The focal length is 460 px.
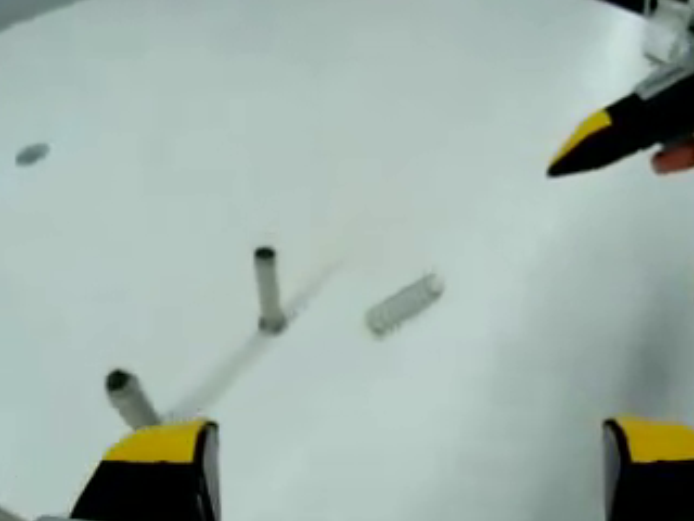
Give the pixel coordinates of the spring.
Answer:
(404,307)

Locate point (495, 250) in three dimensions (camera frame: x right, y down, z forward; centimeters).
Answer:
(10.6, -0.6, 31.9)

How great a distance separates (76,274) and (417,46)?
53.9 cm

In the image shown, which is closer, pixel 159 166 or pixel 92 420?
pixel 92 420

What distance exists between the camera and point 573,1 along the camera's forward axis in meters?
1.104

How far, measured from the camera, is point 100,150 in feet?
1.227

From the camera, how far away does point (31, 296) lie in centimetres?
25.8

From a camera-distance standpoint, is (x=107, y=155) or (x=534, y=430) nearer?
(x=534, y=430)

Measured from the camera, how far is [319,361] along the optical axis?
0.250 meters

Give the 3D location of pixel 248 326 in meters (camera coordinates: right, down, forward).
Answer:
(-0.058, 0.039, 0.262)

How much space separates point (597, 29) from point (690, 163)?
91.5 cm

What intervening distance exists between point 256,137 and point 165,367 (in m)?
0.236

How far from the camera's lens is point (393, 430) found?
8.77 inches

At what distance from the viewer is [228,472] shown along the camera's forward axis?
20.1 centimetres

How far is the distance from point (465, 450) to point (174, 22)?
0.715 meters

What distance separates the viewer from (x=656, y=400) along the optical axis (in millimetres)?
230

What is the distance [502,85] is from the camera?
21.01 inches

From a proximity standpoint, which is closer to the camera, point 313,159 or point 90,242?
point 90,242
